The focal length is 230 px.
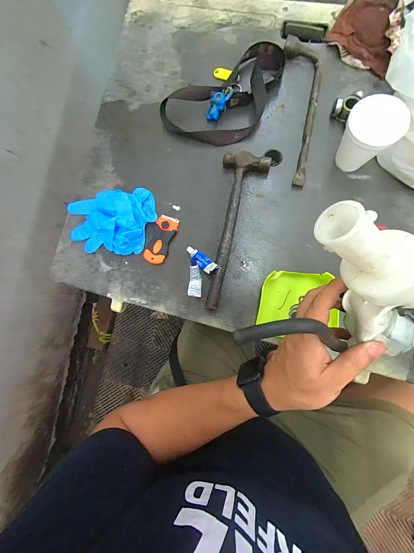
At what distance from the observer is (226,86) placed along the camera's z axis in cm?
45.1

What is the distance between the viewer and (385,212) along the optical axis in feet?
1.301

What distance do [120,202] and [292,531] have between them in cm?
53.4

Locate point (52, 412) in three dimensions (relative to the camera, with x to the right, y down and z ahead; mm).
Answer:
(-713, 626, 1053)

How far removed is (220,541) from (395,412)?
1.599 ft

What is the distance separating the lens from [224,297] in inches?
16.46

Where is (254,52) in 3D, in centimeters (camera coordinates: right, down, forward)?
(9.2, -43.8, 44.7)

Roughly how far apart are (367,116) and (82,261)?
1.797 ft

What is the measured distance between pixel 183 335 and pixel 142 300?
0.166 metres

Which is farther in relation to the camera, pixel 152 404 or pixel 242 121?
pixel 242 121

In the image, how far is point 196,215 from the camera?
17.96 inches

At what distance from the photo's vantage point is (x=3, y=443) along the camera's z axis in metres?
0.849

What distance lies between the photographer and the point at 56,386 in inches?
42.29

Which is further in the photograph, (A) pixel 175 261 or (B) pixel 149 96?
(B) pixel 149 96

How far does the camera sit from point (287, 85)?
17.86 inches

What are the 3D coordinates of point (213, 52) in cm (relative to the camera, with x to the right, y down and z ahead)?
(1.4, -46.6, 47.5)

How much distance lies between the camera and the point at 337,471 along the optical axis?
43.5 cm

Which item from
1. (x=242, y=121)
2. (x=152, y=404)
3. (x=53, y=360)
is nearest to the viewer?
(x=152, y=404)

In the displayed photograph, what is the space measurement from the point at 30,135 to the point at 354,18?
92.5 cm

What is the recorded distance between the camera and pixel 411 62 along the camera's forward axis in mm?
320

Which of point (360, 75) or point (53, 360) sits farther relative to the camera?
point (53, 360)

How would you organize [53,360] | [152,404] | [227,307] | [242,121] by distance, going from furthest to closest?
1. [53,360]
2. [242,121]
3. [227,307]
4. [152,404]

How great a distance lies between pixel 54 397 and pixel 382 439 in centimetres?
123.0
